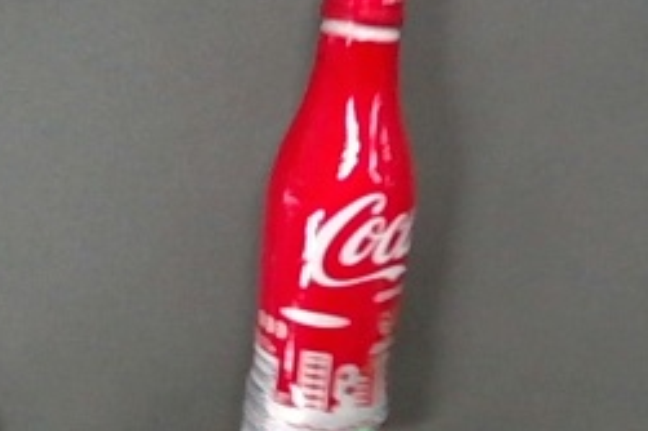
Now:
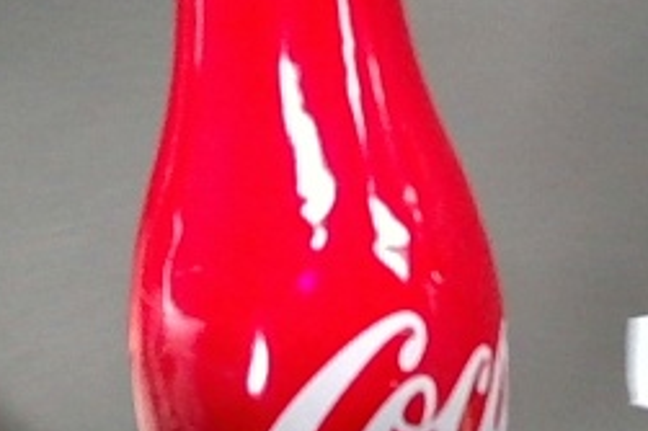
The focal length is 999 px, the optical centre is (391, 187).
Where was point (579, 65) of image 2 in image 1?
[292, 24]
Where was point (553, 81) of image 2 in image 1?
[271, 34]
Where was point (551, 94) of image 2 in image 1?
[268, 44]
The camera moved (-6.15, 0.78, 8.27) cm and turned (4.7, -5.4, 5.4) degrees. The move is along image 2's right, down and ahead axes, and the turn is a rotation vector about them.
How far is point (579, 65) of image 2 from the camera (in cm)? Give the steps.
Match in image 1: (292, 24)
Lens distortion: small
Without the rotation = (292, 24) rotated by (-4.7, 5.4, -5.4) degrees = (376, 113)
Shift in x = 376 − 579 = -203 px
Pixels from centre = 376 − 391 = -15 px
Depth = (focal length × move right − pixels from centre × move ahead) ÷ shift = (999 × (-6.15) − (-15) × 8.27) ÷ (-203) = (-6143.85 − (-124.05)) ÷ (-203) = -6019.8 ÷ (-203) = 29.7 cm
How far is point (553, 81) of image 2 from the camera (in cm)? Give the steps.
Match in image 1: (271, 34)
Lens distortion: small
Without the rotation = (271, 34) rotated by (-4.7, 5.4, -5.4) degrees = (356, 125)
Shift in x = 356 − 553 = -197 px
Pixels from centre = 356 − 391 = -35 px
Depth = (focal length × move right − pixels from centre × move ahead) ÷ shift = (999 × (-6.15) − (-35) × 8.27) ÷ (-197) = (-6143.85 − (-289.45)) ÷ (-197) = -5854.4 ÷ (-197) = 29.7 cm
